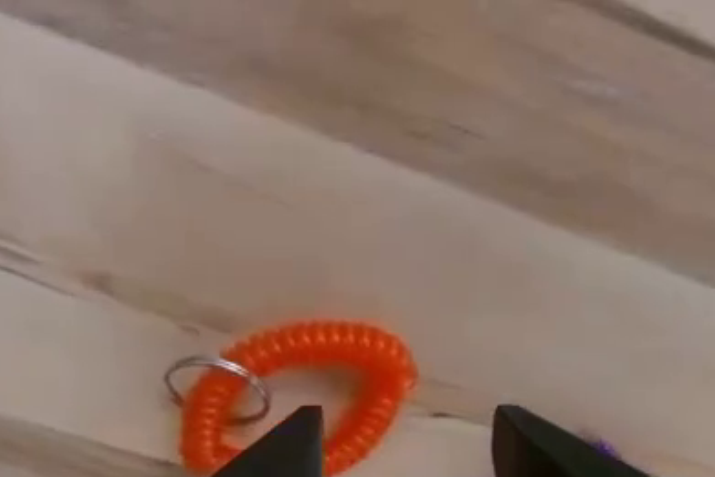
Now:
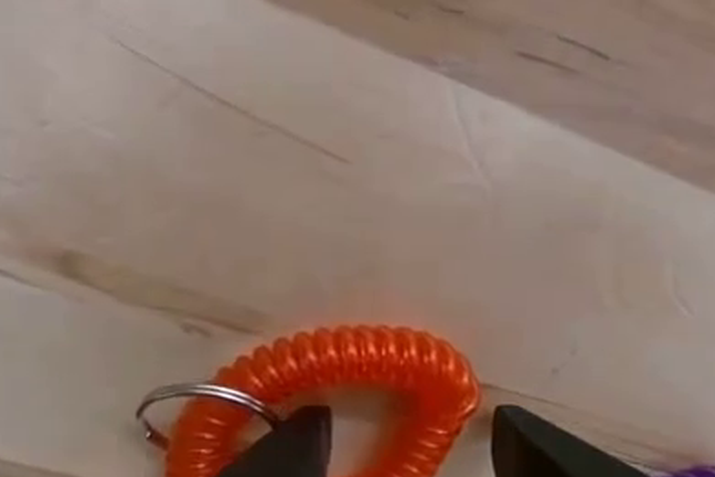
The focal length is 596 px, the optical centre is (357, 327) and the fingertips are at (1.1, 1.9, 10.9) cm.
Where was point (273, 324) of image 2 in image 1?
[249, 324]
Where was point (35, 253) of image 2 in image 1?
[79, 274]
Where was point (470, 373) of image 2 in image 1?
[409, 357]
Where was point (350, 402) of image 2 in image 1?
[312, 379]
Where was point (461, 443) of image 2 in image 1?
[403, 411]
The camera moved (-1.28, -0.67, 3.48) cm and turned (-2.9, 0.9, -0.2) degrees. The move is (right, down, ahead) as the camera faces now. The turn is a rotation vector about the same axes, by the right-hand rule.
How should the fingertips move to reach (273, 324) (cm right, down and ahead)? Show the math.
Same point in image 1: (249, 324)
Lens distortion: small
Corrected for the turn = (249, 324) rotated by (2.9, -0.9, 0.2) degrees = (239, 293)
Shift in x = 239 - 273 = -34 px
Pixels from centre = 239 - 357 = -118 px
Depth = (focal length * move right - pixels from centre * move ahead) / shift = (596 * (-1.28) - (-118) * 3.48) / (-34) = (-762.88 - (-410.64)) / (-34) = -352.24 / (-34) = 10.4 cm
Right of the camera = (x - centre x) * depth / focal length = (273 - 357) * 10.4 / 596 = -1.5 cm
Down from the camera = (y - centre y) * depth / focal length = (324 - 327) * 10.4 / 596 = -0.1 cm
From the fingertips = (right, down, depth) - fingertips = (-1.5, -0.1, 10.4) - (1.1, 1.9, 10.9) = (-2.6, -2.0, -0.5) cm
Between the fingers? no
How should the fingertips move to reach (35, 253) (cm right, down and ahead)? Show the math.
Same point in image 1: (79, 274)
Lens distortion: small
Corrected for the turn = (79, 274) rotated by (2.9, -0.9, 0.2) degrees = (66, 242)
Shift in x = 66 - 35 = 31 px
Pixels from centre = 66 - 357 = -291 px
Depth = (focal length * move right - pixels from centre * move ahead) / shift = (596 * (-1.28) - (-291) * 3.48) / 31 = (-762.88 - (-1012.68)) / 31 = 249.8 / 31 = 8.1 cm
Right of the camera = (x - centre x) * depth / focal length = (35 - 357) * 8.1 / 596 = -4.4 cm
Down from the camera = (y - centre y) * depth / focal length = (253 - 327) * 8.1 / 596 = -1.0 cm
From the fingertips = (right, down, depth) - fingertips = (-4.4, -1.0, 8.1) - (1.1, 1.9, 10.9) = (-5.5, -2.9, -2.8) cm
Between the fingers? no
